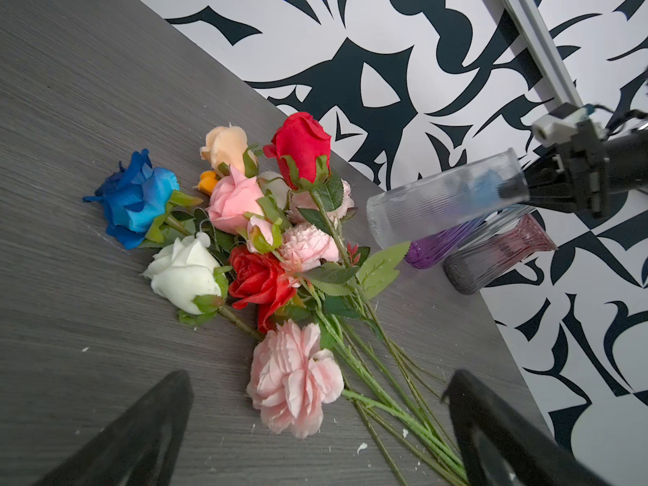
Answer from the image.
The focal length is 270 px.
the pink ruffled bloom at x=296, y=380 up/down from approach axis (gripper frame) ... down 3.6in
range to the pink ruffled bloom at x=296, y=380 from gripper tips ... 4.6in
